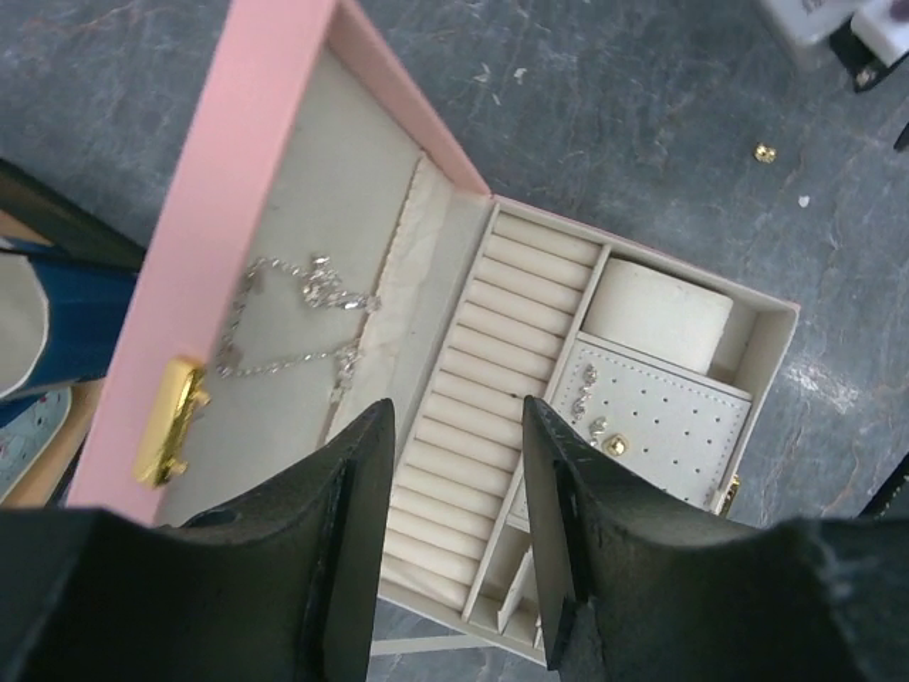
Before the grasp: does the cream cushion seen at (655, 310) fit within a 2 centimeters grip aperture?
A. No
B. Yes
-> A.
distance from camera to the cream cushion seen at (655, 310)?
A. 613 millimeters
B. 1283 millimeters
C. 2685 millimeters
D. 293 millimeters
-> D.
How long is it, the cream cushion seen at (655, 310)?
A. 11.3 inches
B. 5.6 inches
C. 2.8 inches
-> C.
